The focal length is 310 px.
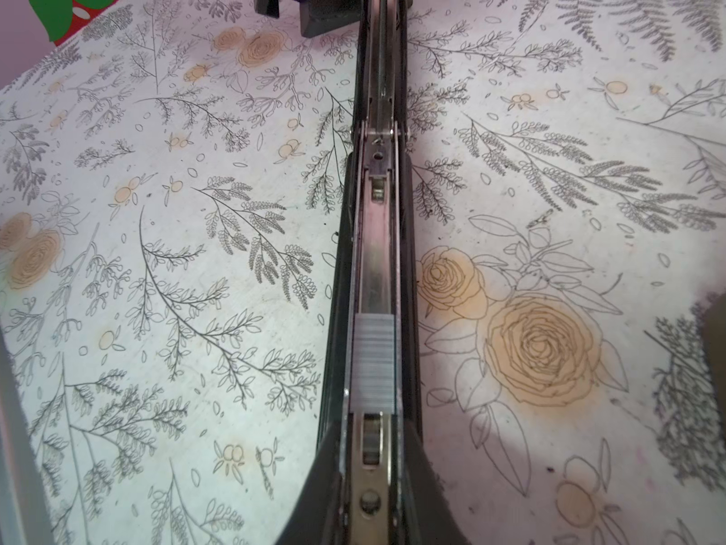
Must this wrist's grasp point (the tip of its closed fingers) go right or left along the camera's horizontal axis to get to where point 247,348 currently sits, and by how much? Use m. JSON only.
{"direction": "left", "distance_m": 0.053}

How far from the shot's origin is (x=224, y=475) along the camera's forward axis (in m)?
0.122

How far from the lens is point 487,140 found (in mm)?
149

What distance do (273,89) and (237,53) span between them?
0.063 meters

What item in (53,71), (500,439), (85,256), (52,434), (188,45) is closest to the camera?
(500,439)

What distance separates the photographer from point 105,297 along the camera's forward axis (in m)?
0.173

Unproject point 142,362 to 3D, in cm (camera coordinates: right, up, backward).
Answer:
(-10.6, -4.0, -15.1)

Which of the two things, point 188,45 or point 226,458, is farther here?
point 188,45

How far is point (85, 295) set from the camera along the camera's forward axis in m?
0.178

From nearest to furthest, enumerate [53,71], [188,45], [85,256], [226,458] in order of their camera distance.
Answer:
[226,458] → [85,256] → [188,45] → [53,71]

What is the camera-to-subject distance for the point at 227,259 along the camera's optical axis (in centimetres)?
16.1

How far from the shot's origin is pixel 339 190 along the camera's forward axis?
16.0 centimetres

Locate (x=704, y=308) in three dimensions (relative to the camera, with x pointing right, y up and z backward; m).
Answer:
(0.117, -0.012, -0.101)

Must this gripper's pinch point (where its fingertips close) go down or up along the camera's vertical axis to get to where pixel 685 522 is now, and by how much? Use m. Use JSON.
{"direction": "down", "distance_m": 0.018}

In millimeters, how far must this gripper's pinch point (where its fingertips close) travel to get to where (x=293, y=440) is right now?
40

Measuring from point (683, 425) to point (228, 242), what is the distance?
0.640 feet

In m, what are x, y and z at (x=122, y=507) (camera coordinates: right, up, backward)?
(-0.096, -0.088, -0.128)

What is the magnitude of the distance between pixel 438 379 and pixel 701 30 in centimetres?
20.4

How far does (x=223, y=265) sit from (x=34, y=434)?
0.368ft

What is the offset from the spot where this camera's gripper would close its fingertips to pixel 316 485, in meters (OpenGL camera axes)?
(-0.012, 0.006, 0.029)

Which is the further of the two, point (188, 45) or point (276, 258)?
point (188, 45)

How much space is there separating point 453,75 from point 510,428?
17.0 centimetres

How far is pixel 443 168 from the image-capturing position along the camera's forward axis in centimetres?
14.9

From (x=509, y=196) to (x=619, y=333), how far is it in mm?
65

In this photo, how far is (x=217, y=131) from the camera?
0.205 meters

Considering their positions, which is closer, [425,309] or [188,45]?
[425,309]

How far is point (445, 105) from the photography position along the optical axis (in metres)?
0.164
